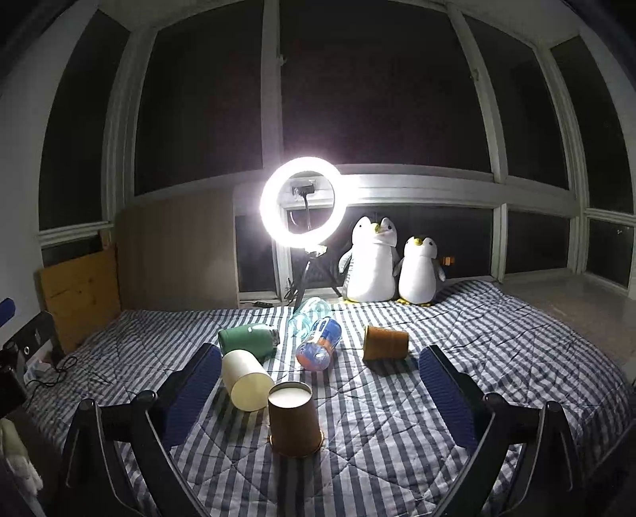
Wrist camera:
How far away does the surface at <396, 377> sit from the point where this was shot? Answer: 40.0 centimetres
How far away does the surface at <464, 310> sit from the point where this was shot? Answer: 58.6 centimetres
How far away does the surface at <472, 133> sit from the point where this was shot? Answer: 75.5 centimetres
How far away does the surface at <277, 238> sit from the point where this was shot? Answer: 67.7 centimetres
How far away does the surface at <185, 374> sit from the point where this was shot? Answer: 7.9 centimetres
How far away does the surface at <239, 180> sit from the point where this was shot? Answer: 75.6 centimetres
